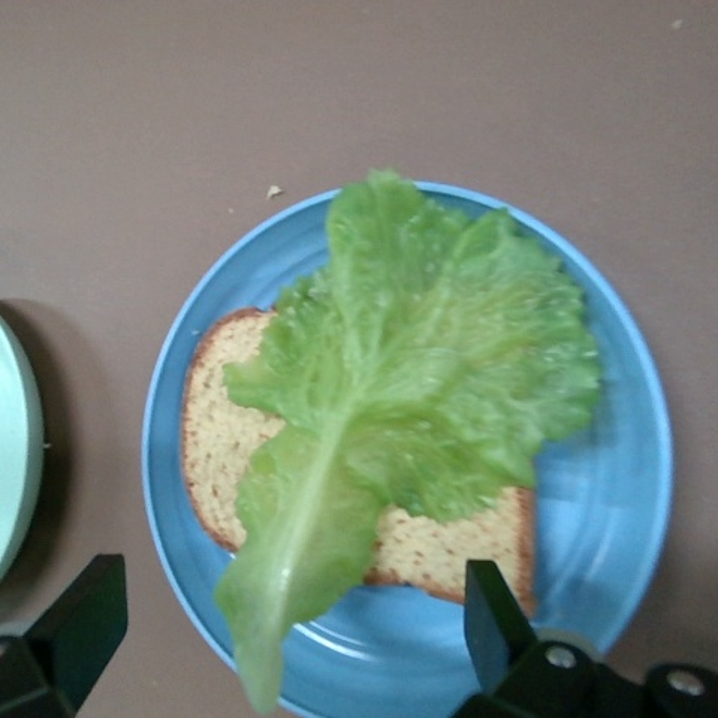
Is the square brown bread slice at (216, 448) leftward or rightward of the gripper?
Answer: Left
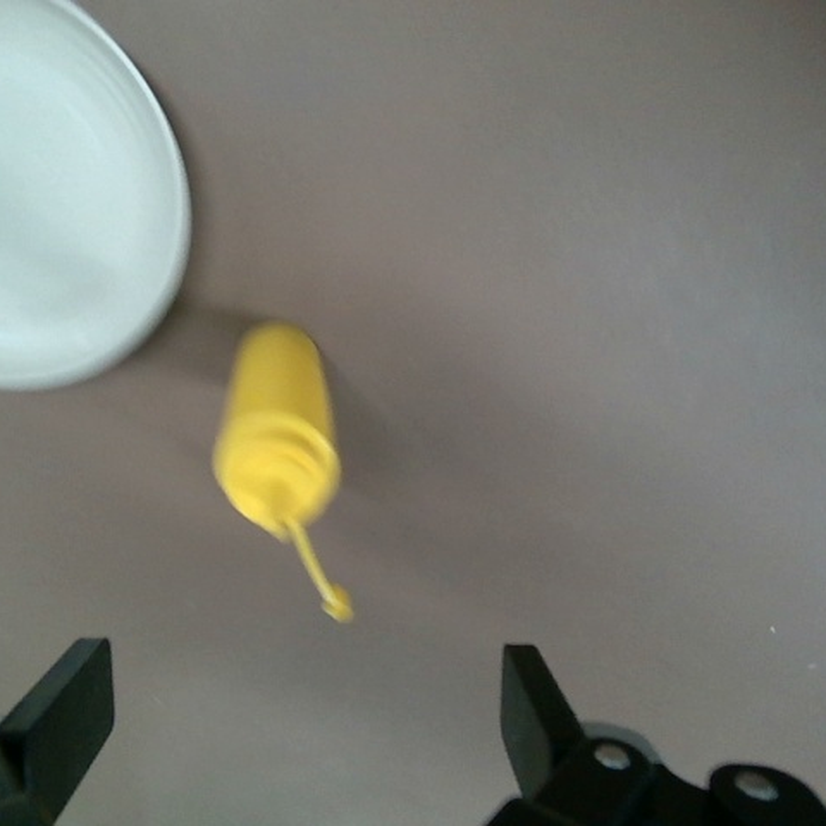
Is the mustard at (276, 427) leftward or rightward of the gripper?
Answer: Left
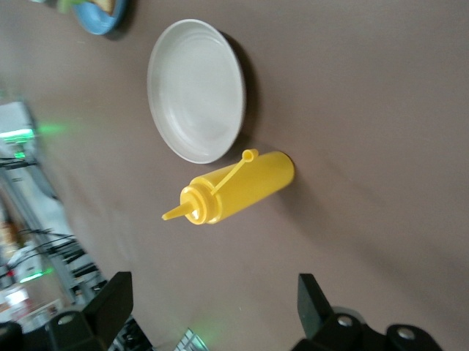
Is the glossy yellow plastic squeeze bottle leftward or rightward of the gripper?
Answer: Right
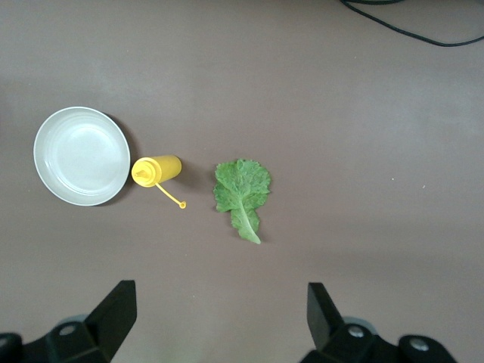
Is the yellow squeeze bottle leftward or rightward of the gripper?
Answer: Left
